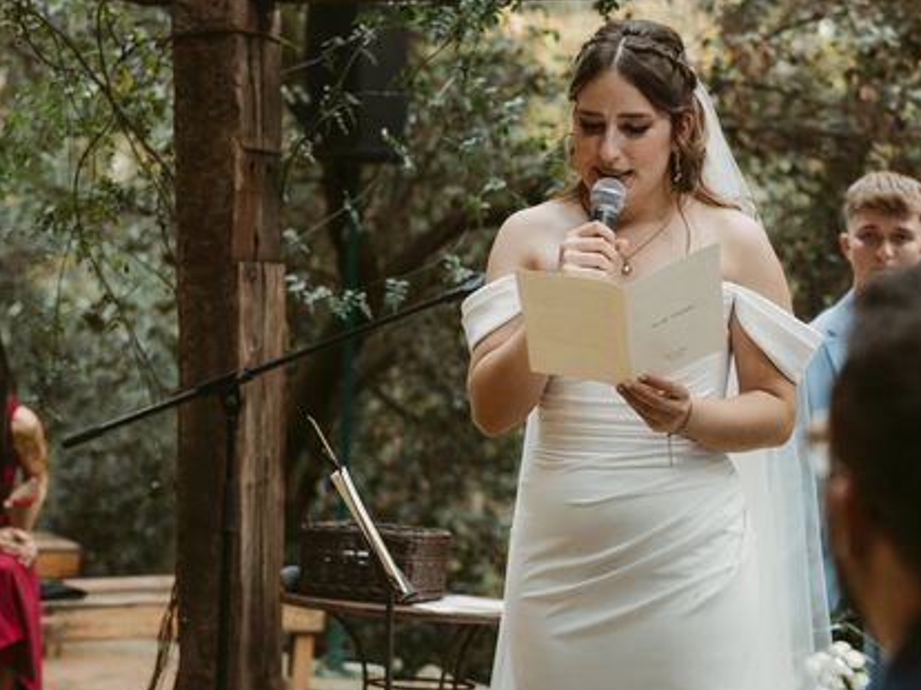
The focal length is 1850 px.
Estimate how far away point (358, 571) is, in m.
4.770
